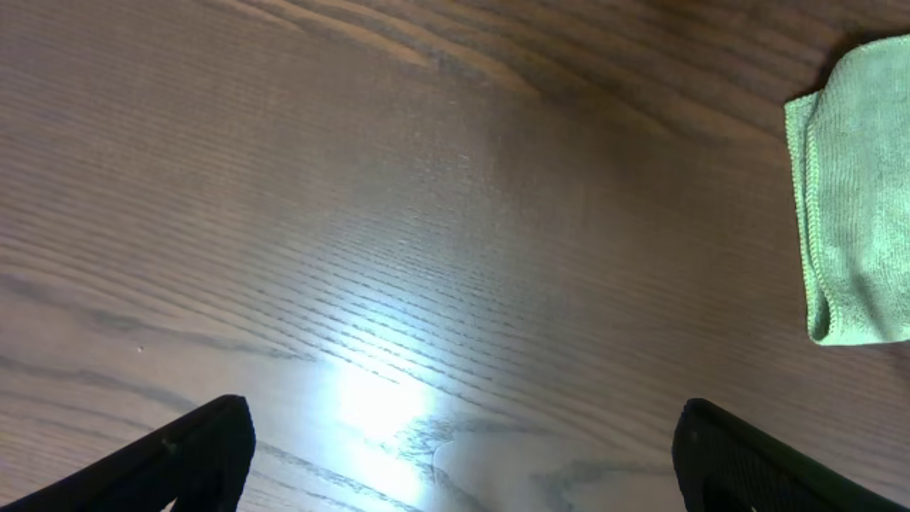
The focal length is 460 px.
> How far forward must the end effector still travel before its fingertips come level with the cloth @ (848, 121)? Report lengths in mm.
About 169 millimeters along the axis.
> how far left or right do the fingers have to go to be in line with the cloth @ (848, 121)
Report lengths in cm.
For the cloth @ (848, 121): 19.9 centimeters to the right.
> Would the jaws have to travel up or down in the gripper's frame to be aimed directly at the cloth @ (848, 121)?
In the gripper's own frame, pointing straight at the cloth @ (848, 121) requires the gripper to move up.
